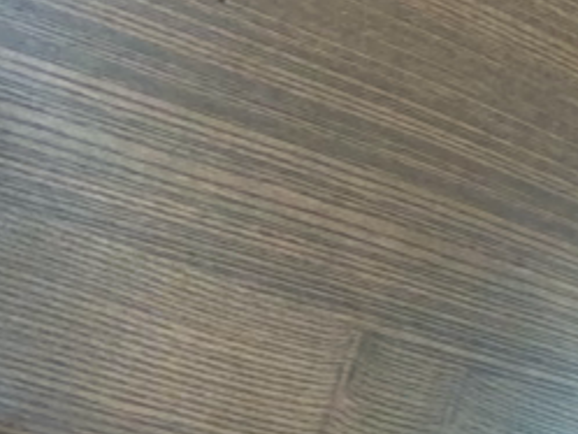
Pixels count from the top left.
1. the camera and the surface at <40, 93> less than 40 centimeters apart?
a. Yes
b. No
a
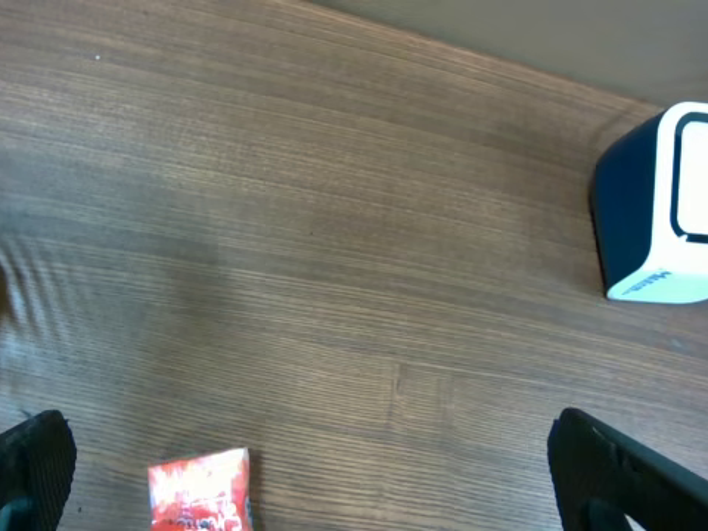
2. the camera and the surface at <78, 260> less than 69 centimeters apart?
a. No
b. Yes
b
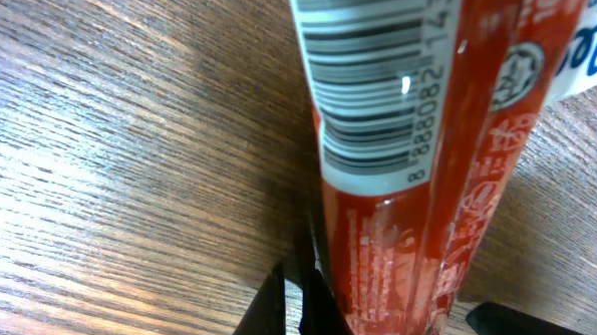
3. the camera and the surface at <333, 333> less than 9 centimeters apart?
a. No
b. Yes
b
